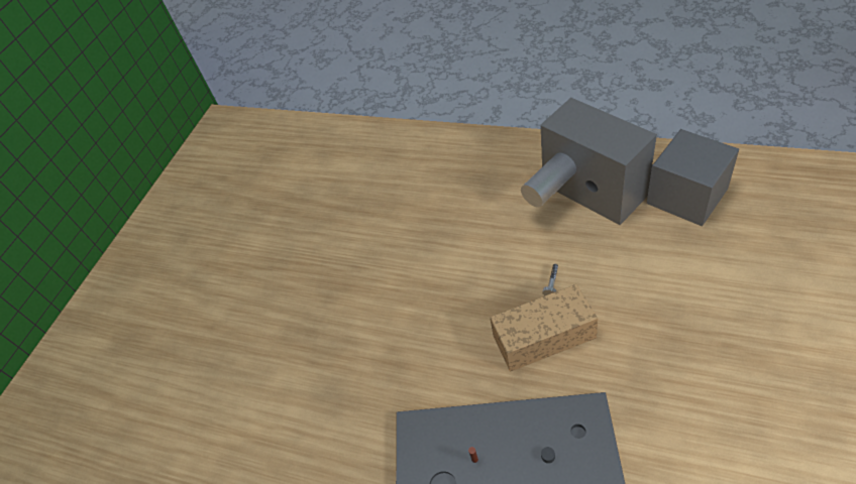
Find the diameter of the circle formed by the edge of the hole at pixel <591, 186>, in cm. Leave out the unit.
1.6
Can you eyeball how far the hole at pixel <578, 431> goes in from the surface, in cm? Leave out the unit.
0.6
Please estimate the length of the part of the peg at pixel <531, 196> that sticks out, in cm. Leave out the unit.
5.8
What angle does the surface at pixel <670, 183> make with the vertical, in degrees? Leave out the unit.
0
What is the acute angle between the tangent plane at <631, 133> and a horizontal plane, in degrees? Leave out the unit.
0
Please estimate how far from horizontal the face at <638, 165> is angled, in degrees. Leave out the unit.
90
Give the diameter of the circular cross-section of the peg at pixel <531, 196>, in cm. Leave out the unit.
2.9
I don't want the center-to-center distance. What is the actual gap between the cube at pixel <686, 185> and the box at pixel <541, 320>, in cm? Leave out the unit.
15.4
